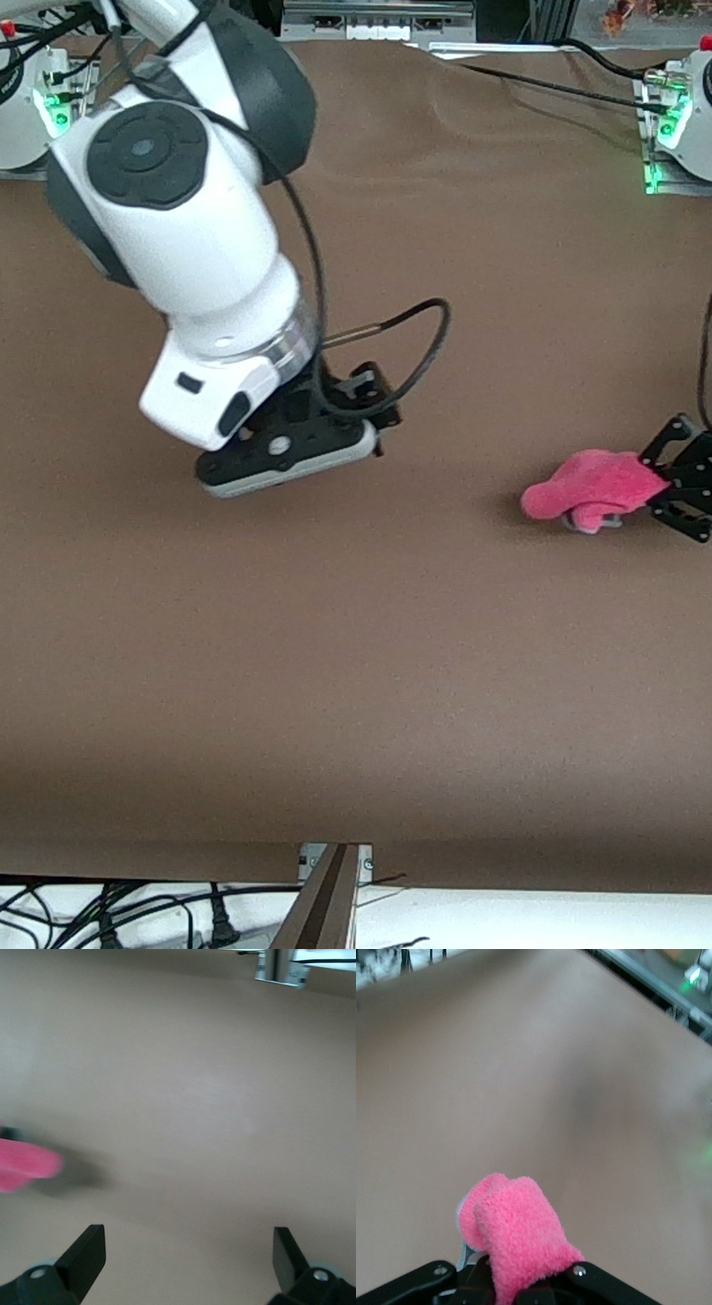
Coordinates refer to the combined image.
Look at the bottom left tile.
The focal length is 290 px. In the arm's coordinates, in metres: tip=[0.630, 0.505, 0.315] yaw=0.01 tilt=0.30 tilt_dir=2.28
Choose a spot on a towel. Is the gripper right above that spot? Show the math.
Towel: pixel (9, 1160)
Where the gripper would land: (240, 1184)
Error right in the image: about -0.333 m
Error up in the image: about 0.044 m
Image right, in the arm's axes = (cos(yaw), sin(yaw)) = (cos(0.01), sin(0.01)) = (1.000, 0.010)
Image up, in the arm's axes = (-sin(yaw), cos(yaw)) = (-0.010, 1.000)
Move = error right * image right + error up * image up = -0.333 * (1.000, 0.010) + 0.044 * (-0.010, 1.000) = (-0.333, 0.041) m
Target = tip + move = (0.630, 0.505) + (-0.333, 0.041) = (0.297, 0.546) m
Distance to move = sqrt((-0.333)^2 + 0.041^2) = 0.336 m
Lined up (within 0.02 m)? 0.336 >= 0.02, so no
